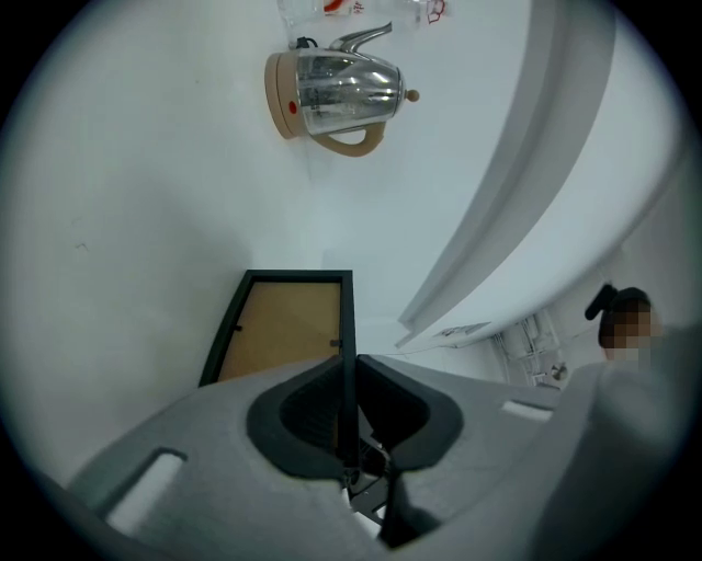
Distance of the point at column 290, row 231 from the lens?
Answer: Approximately 317 millimetres
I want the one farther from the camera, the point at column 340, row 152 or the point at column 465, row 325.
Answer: The point at column 465, row 325
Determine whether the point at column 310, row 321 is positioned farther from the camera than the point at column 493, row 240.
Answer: No
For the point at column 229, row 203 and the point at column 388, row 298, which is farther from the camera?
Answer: The point at column 388, row 298
